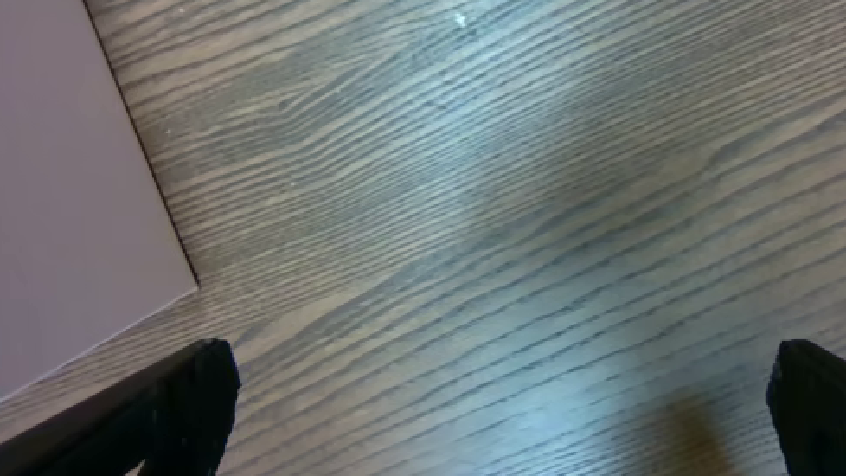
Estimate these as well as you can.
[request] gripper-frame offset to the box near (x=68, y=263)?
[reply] 15.5 cm left, then 4.5 cm down, then 9.6 cm forward
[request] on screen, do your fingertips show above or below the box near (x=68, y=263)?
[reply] below
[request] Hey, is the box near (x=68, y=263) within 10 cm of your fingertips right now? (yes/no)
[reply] no
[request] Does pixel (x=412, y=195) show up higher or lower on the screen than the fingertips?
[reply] higher
